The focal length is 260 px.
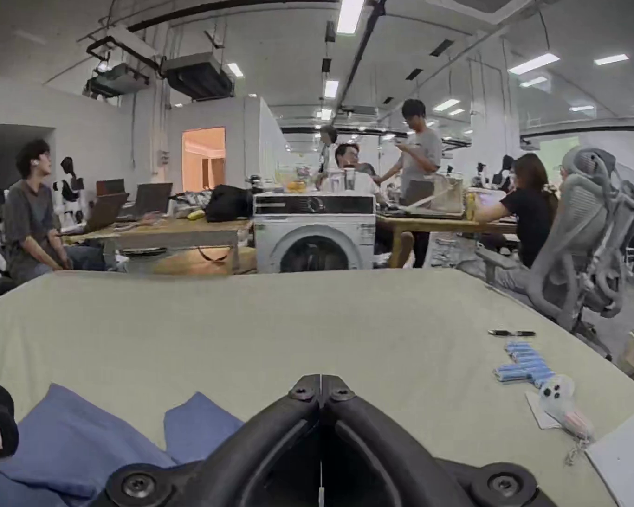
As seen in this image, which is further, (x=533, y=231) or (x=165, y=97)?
(x=165, y=97)

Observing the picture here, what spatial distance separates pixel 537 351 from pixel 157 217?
1.602 m

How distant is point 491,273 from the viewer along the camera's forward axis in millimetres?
1012

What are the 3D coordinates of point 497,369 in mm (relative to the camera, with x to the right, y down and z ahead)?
(334, 212, 383)

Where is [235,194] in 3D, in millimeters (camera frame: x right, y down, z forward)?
(-378, -275, 1172)

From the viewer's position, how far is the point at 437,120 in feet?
23.629

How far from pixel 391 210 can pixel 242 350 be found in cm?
107.3

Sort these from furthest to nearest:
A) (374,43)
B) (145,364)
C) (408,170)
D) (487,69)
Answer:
1. (374,43)
2. (487,69)
3. (408,170)
4. (145,364)

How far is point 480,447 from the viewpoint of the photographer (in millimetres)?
239

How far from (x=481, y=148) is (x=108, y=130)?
8362mm

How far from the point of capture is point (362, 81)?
284.48 inches

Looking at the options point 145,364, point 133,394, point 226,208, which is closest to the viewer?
point 133,394

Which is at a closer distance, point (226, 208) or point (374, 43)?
point (226, 208)

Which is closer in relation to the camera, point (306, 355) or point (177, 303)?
point (306, 355)

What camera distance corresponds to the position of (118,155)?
4.482 meters

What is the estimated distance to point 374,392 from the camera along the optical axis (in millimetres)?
370

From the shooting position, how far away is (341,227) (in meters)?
1.258

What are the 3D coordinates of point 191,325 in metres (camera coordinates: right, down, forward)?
(-0.299, 0.171, 0.571)

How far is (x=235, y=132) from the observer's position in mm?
5581

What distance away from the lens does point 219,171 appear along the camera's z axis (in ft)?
19.480

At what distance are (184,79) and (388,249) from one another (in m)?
5.327

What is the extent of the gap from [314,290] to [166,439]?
60.1 cm

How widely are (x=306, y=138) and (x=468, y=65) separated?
5.125m
